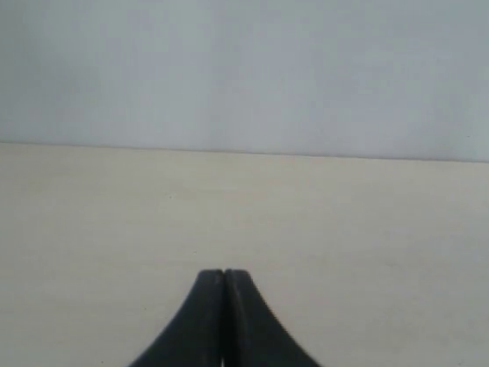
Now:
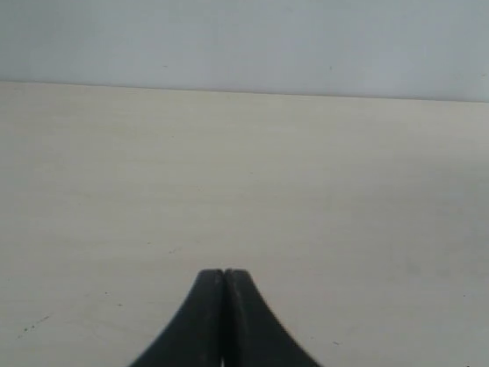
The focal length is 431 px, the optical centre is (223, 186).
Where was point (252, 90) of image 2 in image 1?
[247, 152]
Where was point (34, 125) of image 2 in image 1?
[35, 188]
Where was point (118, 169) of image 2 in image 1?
[116, 233]
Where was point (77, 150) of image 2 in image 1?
[76, 213]
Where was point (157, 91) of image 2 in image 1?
[156, 152]
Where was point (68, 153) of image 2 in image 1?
[67, 216]
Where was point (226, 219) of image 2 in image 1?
hidden
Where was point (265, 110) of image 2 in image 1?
[260, 171]
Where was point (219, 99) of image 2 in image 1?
[215, 160]
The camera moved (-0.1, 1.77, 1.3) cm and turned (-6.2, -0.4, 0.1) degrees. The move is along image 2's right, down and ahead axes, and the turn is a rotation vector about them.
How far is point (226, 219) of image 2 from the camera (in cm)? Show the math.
Same point in image 1: hidden, so can't triangulate
Depth by eye: about 41.4 cm
